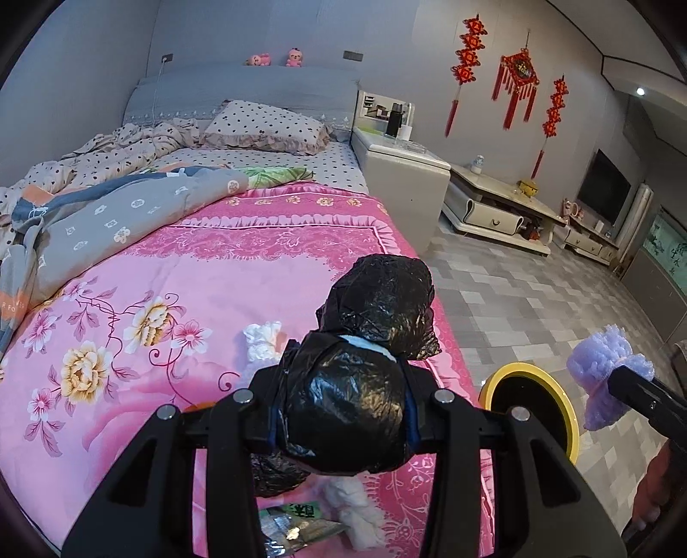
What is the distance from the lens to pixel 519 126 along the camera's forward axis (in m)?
1.955

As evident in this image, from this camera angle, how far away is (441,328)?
417 millimetres

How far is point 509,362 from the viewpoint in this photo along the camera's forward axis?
1019 millimetres

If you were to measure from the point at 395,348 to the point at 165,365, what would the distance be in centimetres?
32.5

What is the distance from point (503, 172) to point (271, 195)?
264.3 centimetres

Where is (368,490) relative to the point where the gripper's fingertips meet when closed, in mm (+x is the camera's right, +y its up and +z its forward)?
(24, -177, 70)

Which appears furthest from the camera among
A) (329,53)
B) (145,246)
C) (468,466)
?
(329,53)

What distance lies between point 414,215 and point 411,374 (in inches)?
52.45

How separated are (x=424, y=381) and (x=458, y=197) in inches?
87.16

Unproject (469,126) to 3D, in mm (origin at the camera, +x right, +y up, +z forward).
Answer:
(1194, 1454, 2004)

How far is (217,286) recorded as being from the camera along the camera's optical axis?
0.410 metres

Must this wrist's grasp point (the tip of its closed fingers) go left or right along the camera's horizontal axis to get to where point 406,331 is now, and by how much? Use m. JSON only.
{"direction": "right", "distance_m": 0.026}

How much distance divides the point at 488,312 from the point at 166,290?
56.40 inches

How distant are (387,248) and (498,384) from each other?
362 mm

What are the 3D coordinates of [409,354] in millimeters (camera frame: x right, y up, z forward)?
(27, -31, 105)

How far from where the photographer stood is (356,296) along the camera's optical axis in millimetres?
110

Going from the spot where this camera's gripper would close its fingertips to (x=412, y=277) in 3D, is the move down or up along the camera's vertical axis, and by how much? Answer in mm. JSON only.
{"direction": "up", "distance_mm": 36}

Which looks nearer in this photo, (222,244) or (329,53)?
(222,244)

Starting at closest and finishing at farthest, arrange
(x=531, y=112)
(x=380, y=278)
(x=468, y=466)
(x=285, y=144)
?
1. (x=468, y=466)
2. (x=380, y=278)
3. (x=285, y=144)
4. (x=531, y=112)

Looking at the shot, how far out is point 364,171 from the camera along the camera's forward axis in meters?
1.178

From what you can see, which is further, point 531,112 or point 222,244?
point 531,112

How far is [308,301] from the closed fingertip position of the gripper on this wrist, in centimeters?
28.7

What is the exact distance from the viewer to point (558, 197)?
2.462 m

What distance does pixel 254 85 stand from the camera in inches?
58.83

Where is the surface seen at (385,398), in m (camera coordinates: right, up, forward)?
(0.013, -0.038, 0.076)

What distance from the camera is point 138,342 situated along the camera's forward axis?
29.0 cm

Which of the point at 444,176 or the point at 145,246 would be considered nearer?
the point at 145,246
